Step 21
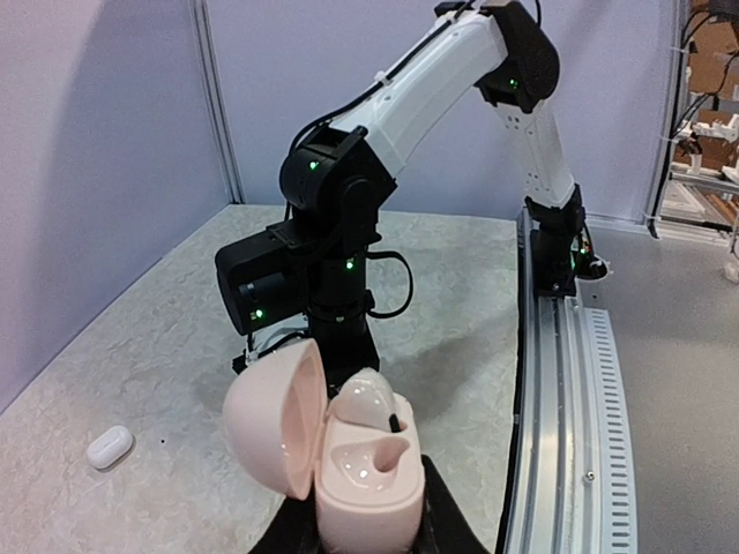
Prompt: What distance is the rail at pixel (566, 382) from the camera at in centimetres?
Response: 42.0

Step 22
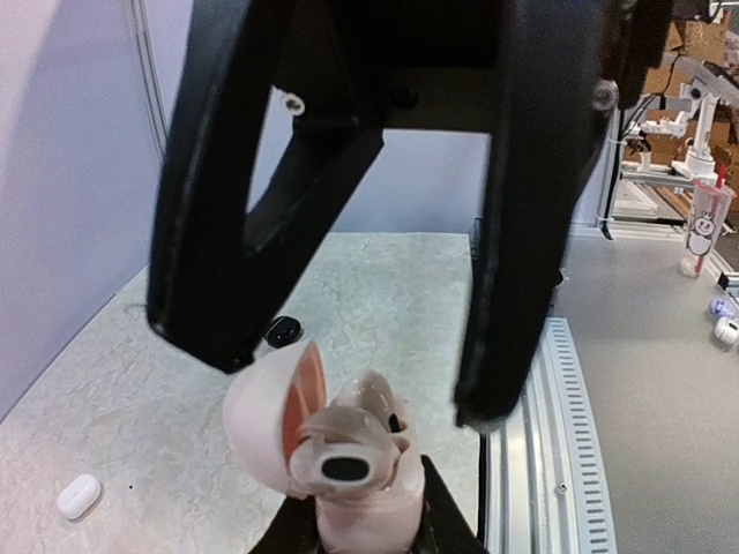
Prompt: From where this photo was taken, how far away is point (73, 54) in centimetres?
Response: 54.2

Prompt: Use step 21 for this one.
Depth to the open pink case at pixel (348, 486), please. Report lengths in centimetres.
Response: 6.6

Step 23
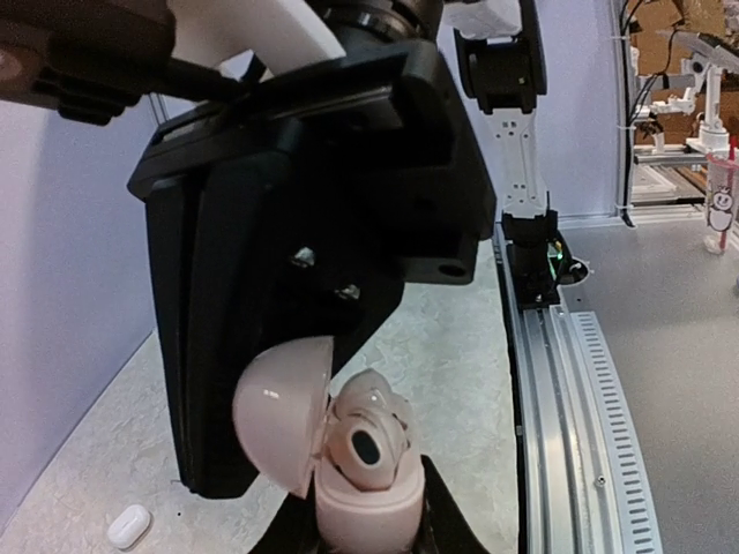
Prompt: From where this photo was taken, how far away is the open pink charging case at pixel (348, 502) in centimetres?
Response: 5.7

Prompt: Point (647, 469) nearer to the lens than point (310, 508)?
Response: No.

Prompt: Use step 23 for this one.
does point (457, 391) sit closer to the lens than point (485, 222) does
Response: No.

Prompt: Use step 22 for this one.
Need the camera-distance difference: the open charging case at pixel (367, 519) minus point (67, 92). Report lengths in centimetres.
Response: -49.6

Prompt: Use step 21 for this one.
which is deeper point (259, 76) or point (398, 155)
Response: point (259, 76)

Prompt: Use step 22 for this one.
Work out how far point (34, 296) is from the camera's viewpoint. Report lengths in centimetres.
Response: 52.2

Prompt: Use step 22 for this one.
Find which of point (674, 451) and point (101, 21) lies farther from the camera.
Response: point (101, 21)

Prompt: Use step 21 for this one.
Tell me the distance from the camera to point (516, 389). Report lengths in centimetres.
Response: 43.5

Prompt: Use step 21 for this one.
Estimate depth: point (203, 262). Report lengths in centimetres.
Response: 73.3

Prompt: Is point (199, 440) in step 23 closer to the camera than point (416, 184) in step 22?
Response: Yes.

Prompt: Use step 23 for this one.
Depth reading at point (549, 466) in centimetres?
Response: 34.3

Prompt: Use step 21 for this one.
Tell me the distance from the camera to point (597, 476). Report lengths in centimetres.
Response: 31.2

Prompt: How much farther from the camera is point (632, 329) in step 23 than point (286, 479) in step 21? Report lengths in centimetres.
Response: 40.3

